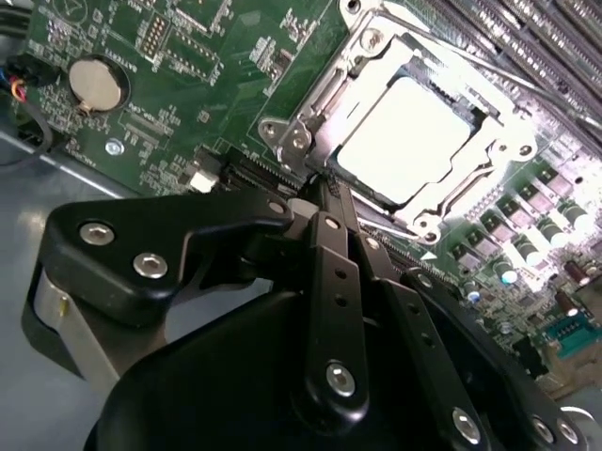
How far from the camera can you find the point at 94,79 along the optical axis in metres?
0.146

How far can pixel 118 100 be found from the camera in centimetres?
15.0

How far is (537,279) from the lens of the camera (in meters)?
0.200

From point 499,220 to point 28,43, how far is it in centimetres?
21.6

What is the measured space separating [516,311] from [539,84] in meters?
0.130

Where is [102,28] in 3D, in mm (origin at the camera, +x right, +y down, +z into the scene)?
(-75, -74, 141)

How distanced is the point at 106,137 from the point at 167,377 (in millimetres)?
140

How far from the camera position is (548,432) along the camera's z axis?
77 millimetres

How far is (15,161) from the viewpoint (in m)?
0.159

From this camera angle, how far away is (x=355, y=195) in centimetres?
16.8

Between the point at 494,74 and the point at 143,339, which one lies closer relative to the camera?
the point at 143,339

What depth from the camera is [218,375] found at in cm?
6.3

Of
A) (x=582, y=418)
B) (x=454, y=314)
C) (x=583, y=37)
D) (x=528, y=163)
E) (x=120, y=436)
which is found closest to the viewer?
(x=120, y=436)

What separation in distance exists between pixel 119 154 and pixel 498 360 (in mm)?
167

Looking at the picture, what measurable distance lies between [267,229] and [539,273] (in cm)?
16.7

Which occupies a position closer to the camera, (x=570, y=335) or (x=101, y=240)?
(x=101, y=240)

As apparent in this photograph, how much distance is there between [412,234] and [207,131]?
0.109m

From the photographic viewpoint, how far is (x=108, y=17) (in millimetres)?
139

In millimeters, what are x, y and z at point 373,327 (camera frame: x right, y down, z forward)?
(18, 26, 92)

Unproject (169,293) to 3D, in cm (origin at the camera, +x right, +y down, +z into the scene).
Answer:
(-2.5, 1.4, 7.1)

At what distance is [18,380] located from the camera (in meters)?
0.248

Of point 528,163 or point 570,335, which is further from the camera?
point 570,335

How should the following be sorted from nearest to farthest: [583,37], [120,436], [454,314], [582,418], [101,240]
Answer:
[120,436] → [101,240] → [454,314] → [583,37] → [582,418]
